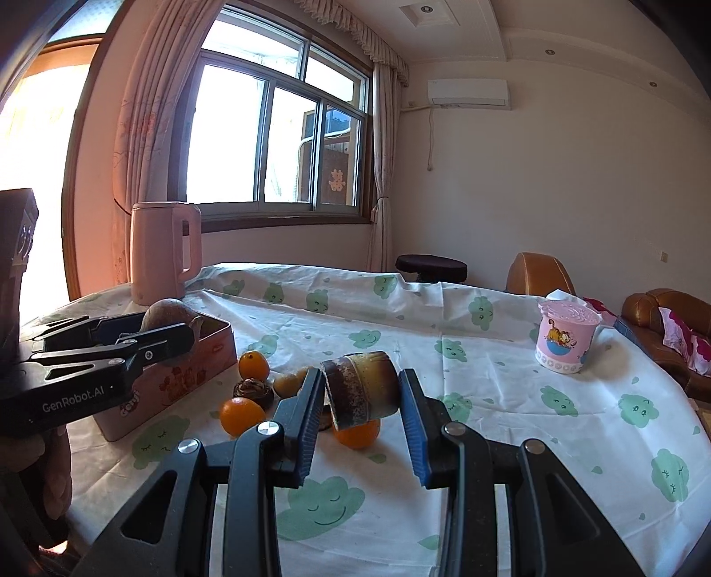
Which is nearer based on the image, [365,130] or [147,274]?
[147,274]

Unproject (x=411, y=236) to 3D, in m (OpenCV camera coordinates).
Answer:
(0.514, -0.676, 2.575)

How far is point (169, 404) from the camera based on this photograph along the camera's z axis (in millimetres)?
213

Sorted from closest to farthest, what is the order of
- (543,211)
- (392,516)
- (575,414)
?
1. (392,516)
2. (575,414)
3. (543,211)

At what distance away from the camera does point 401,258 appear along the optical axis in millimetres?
2203

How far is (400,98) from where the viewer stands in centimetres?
216.0

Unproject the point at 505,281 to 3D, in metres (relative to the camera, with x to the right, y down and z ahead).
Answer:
(1.318, -0.223, 2.202)

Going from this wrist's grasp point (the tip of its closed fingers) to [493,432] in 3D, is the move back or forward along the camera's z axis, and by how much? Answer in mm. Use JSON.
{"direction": "forward", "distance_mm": 81}

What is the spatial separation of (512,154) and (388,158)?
44.85 inches

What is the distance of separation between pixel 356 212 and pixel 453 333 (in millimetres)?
2128

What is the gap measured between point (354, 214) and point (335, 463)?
2346 millimetres

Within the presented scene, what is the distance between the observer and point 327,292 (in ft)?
1.60

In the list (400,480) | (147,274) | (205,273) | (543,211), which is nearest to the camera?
(400,480)

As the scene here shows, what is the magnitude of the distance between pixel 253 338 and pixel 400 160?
2.62 m

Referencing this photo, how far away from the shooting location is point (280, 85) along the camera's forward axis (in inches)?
51.68

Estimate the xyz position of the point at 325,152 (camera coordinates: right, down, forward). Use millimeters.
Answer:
(-262, -1232, 1932)

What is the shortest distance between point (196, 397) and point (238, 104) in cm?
168.5

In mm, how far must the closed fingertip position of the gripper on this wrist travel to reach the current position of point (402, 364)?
204

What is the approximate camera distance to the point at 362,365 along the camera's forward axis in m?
0.12

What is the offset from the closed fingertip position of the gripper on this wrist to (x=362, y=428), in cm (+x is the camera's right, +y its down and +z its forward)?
(0.2, 5.3, 5.5)

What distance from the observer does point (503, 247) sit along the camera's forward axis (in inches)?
84.20

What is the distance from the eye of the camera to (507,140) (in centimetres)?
184.0

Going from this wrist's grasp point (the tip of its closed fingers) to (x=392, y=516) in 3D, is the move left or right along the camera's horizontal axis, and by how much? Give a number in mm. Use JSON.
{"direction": "right", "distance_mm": 21}

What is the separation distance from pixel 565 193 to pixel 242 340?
2.56 meters

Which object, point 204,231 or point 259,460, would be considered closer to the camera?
point 259,460

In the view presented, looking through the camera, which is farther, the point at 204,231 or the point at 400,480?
the point at 204,231

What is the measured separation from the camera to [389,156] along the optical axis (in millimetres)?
2192
